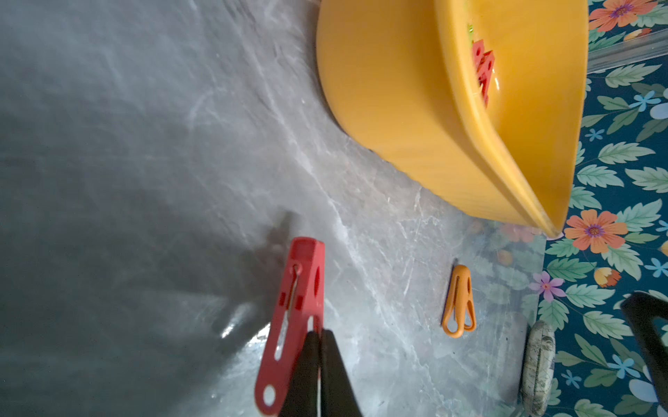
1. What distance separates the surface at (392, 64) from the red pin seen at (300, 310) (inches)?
About 3.3 in.
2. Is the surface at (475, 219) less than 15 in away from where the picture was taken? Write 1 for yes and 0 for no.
1
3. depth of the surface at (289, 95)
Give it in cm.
About 10.2 cm.
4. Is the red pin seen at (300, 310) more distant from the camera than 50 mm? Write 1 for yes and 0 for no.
1
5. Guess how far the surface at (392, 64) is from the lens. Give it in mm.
About 75 mm.
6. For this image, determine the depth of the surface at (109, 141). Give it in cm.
About 6.8 cm.
